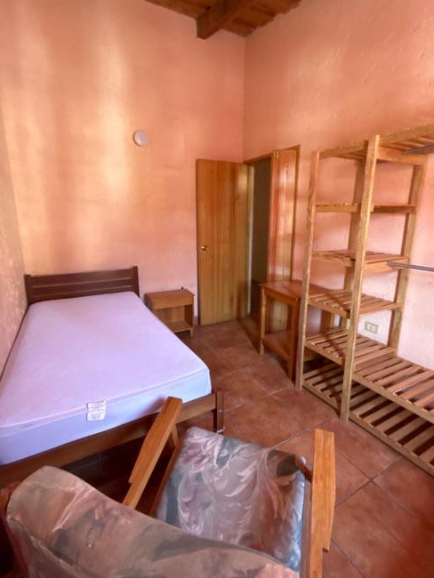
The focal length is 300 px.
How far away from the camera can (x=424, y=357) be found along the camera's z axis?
2139mm

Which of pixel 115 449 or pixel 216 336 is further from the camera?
pixel 216 336

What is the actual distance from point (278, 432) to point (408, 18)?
2.83m

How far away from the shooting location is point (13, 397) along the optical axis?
4.45ft

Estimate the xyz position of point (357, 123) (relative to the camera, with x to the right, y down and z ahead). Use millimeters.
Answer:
(1111, -1322, 2319)

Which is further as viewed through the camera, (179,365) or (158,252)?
(158,252)

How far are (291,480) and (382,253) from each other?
175cm

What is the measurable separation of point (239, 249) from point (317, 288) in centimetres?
136

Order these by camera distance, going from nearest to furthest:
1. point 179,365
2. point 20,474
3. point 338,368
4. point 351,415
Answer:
point 20,474
point 179,365
point 351,415
point 338,368

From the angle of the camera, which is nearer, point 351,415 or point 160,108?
point 351,415

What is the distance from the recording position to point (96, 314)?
2.38m

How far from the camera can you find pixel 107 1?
262cm

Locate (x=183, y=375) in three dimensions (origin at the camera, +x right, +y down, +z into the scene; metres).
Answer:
(-0.17, 0.44, 1.56)

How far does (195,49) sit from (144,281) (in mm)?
2582

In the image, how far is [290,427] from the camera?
2.02 m

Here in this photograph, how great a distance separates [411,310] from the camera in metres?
2.17

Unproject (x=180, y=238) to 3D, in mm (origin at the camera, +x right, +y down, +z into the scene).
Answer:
(-423, -596, 3483)

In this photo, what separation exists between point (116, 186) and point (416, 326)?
2.90 m

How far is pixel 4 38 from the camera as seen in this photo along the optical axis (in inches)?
91.5

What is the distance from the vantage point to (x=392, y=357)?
2271 mm

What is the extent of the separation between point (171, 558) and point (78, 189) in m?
2.99

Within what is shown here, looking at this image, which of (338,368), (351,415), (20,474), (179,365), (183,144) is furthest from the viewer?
(183,144)

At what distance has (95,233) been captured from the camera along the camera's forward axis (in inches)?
118
